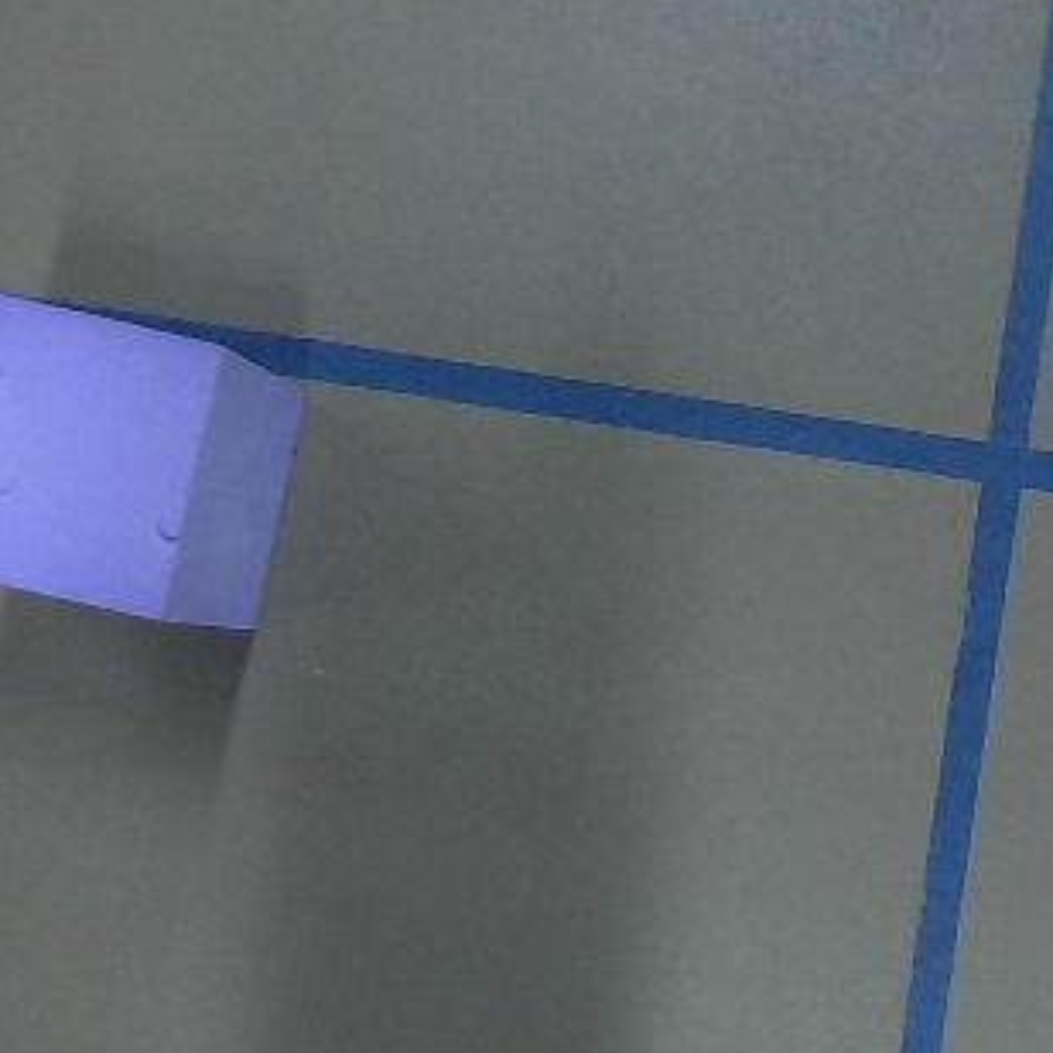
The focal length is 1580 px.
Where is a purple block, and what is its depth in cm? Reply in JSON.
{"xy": [97, 463], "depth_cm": 33.3}
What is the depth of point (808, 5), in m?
0.398
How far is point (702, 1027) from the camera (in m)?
0.386
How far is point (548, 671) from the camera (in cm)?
39.0
